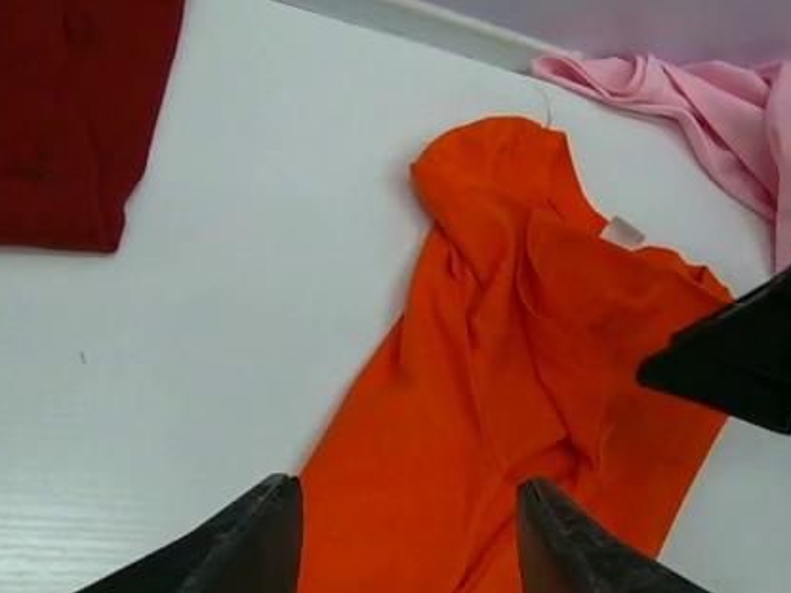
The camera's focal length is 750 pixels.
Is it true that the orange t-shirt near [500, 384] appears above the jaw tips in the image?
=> Yes.
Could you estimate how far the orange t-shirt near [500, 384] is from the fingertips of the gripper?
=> Roughly 30.3 cm.
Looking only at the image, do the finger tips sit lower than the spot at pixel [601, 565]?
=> No.
